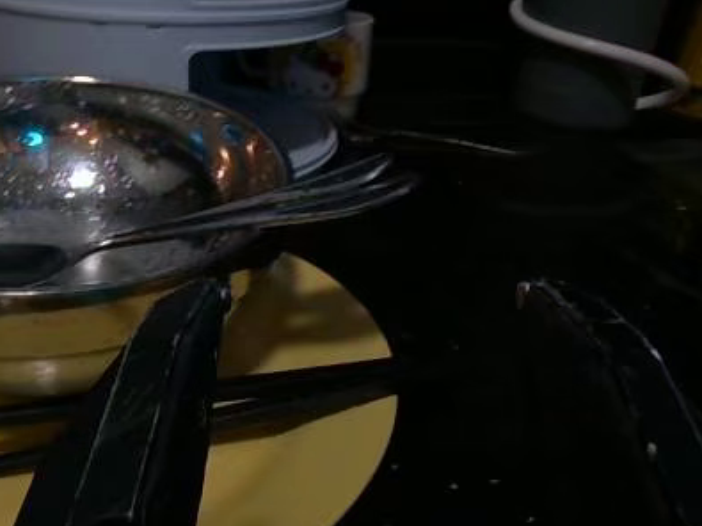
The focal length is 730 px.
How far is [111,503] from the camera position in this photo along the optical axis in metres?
0.067

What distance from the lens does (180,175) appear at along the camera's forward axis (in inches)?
11.34

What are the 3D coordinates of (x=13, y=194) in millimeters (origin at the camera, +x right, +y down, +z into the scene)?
(-129, -26, 269)

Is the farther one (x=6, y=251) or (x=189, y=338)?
(x=6, y=251)

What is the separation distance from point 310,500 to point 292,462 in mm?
16

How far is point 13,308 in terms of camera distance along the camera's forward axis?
18.0 centimetres

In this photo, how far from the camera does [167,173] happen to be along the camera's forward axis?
288 millimetres

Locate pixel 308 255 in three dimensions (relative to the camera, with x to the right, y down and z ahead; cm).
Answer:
(-2.2, -0.5, 36.6)

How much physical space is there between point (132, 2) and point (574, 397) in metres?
0.323

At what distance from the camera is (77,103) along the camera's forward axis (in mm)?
290

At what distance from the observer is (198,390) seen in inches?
3.40

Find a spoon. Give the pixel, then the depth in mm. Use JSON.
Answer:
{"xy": [208, 221], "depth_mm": 232}

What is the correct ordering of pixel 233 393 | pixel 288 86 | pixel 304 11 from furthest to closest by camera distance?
pixel 288 86
pixel 304 11
pixel 233 393

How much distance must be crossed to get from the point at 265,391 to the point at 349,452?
0.112ft

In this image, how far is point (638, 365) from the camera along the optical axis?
84 millimetres

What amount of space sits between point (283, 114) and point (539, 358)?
0.439 metres

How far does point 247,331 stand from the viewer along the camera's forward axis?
28.2 cm

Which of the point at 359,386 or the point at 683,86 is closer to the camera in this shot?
the point at 359,386
